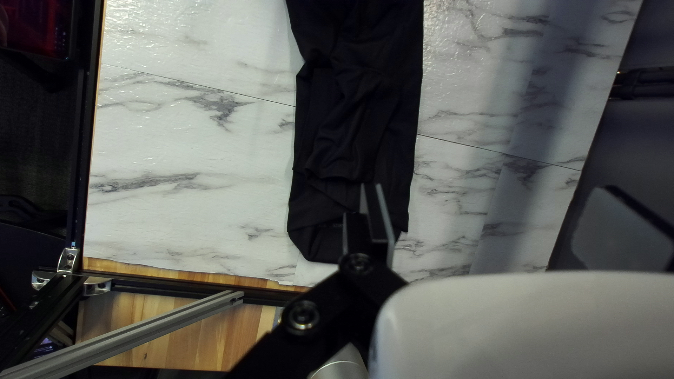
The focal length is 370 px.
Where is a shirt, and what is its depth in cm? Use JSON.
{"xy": [351, 126], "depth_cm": 50.6}
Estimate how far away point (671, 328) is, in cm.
6.7
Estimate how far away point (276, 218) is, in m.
0.567
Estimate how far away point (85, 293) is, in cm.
51.2
